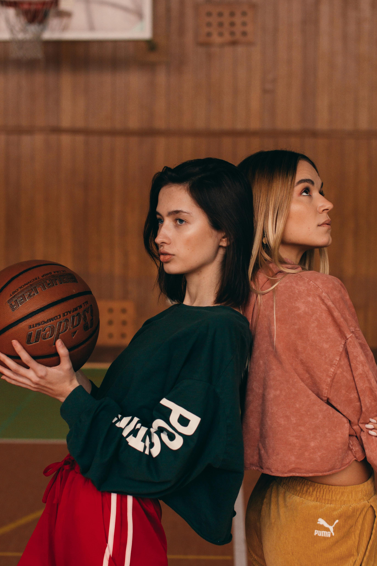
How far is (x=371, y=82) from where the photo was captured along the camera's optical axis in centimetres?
665

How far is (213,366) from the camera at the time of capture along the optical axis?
128cm

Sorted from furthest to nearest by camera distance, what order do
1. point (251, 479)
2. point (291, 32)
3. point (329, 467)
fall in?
point (291, 32), point (251, 479), point (329, 467)

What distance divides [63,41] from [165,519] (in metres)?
5.44

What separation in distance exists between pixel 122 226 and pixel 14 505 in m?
4.11

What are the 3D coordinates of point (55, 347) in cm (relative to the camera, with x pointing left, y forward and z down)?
(31, 148, 15)

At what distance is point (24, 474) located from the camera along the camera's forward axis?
3621 mm

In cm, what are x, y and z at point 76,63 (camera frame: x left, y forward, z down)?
(122, 679, -240)

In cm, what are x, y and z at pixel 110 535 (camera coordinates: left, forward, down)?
(16, 129, 51)

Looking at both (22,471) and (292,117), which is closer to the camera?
(22,471)

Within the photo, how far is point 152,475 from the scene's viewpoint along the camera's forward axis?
124cm

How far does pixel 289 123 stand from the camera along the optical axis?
6.73m

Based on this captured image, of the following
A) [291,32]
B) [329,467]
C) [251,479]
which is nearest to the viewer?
[329,467]

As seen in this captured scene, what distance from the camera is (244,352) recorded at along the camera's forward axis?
133 centimetres

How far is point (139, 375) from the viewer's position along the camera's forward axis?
1.34m

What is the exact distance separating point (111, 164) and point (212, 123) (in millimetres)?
1198

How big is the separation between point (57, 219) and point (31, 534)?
4.60 m

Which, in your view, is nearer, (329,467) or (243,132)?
(329,467)

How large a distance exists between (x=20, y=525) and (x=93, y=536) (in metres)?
1.90

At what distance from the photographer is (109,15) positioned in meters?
6.01

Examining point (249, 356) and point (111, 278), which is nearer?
point (249, 356)

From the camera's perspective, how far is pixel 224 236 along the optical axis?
4.71 ft

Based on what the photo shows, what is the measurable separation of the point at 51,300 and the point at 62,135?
5.71 metres
